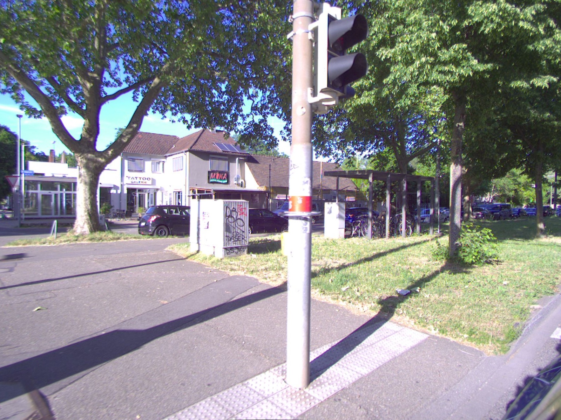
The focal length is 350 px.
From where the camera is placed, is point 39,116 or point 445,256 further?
point 39,116

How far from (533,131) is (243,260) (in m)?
14.6

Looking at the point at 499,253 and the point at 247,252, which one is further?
the point at 499,253

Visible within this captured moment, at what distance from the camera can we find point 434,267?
788 centimetres

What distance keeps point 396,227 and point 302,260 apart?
8.59 m

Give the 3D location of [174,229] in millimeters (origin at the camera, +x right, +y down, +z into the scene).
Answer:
(-4502, 796, 14601)

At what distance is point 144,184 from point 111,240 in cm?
2701

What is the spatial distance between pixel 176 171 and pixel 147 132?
392 inches

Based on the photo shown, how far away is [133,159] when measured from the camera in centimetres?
3682

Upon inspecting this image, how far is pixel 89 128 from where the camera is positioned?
12906 mm

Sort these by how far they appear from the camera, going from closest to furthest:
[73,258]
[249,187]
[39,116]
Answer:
1. [73,258]
2. [39,116]
3. [249,187]

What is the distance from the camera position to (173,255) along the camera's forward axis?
28.7ft

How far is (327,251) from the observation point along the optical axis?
981 centimetres

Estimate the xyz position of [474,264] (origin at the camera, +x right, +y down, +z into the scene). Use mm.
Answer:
(4436, 1195, 8189)

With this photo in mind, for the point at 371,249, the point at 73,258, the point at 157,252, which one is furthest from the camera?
the point at 371,249

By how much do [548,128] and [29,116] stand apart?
784 inches

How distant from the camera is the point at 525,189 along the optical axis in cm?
8228

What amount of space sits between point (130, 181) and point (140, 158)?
266 cm

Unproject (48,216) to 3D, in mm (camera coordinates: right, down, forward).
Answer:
(-20654, 580, 30137)

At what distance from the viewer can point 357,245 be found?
11.0m

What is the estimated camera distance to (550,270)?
753 cm

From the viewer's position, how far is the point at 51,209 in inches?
1198

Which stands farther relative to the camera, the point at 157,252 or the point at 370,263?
the point at 157,252
